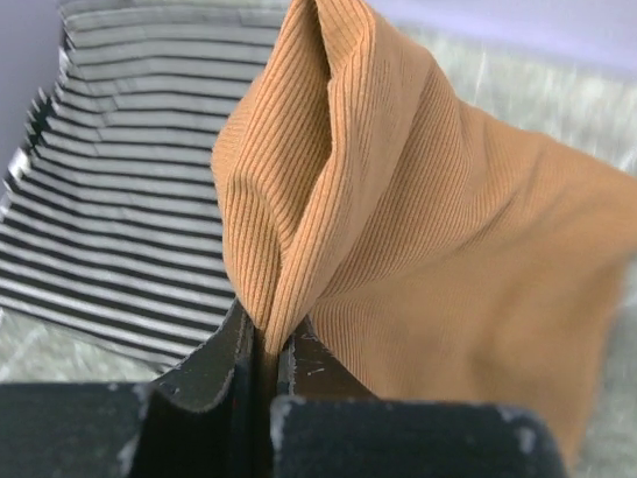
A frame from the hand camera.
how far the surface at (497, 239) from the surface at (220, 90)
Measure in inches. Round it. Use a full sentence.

A straight line from the surface at (497, 239) to the surface at (220, 90) would be 7 inches long.

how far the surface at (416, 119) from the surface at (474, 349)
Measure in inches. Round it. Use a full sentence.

A straight line from the surface at (416, 119) to the surface at (474, 349) would be 4 inches long.

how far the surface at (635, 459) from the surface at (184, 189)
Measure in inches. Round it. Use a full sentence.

A straight line from the surface at (635, 459) to the surface at (184, 189) would be 10 inches long.

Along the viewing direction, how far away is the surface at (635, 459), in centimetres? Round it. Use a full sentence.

Relative to the camera, the surface at (635, 459) sits at a depth of 20 centimetres.

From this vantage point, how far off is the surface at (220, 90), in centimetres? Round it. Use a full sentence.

Relative to the camera, the surface at (220, 90) sits at a depth of 26 centimetres.

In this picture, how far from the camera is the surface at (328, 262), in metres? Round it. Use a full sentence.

From the lens, the surface at (328, 262) is about 0.11 metres away.

